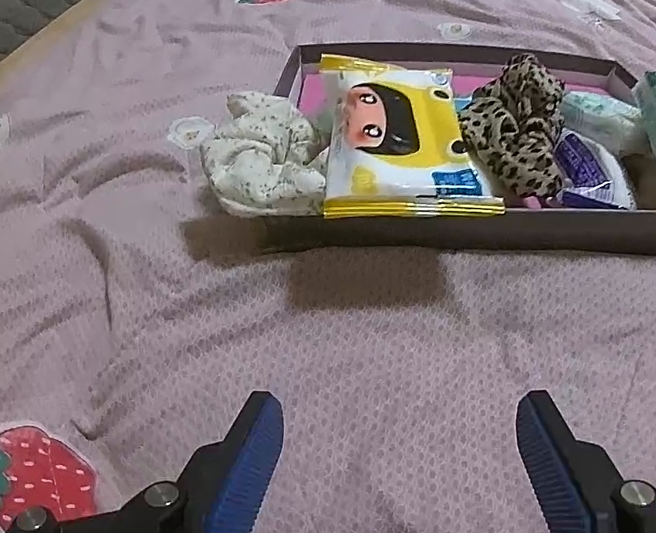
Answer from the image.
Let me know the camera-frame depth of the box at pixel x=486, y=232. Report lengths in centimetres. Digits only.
22.7
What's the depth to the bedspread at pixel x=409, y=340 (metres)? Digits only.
0.216
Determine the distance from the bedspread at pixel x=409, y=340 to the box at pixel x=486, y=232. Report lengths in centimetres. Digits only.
6.7
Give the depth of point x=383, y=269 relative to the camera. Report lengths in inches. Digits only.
9.2
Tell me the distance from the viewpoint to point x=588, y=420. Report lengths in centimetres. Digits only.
18.3
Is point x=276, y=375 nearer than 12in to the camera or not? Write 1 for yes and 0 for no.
1
